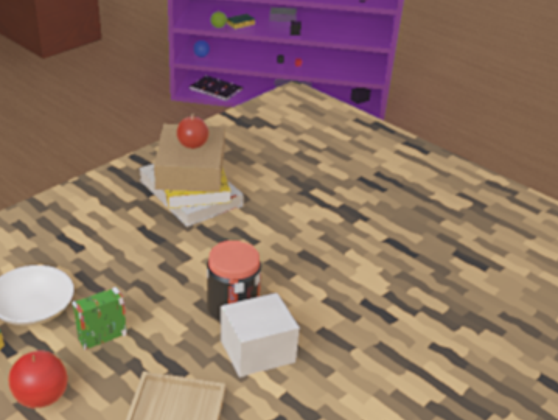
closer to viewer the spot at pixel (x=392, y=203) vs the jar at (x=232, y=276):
jar at (x=232, y=276)
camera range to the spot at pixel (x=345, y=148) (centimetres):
171
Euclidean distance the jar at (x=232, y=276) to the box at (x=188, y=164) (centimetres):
32
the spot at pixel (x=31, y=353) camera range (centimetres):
105
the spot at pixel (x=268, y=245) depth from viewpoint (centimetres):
141
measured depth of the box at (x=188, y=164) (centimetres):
142
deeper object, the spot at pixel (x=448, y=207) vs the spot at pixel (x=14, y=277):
spot at pixel (x=448, y=207)
